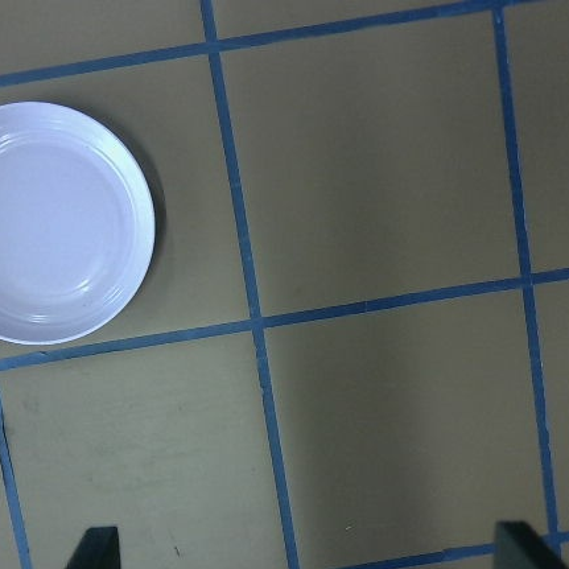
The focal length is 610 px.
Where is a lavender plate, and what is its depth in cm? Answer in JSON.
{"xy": [36, 221], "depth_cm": 52.1}
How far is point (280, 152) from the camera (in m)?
0.52
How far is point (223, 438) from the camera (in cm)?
54.3
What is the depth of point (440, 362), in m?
0.54
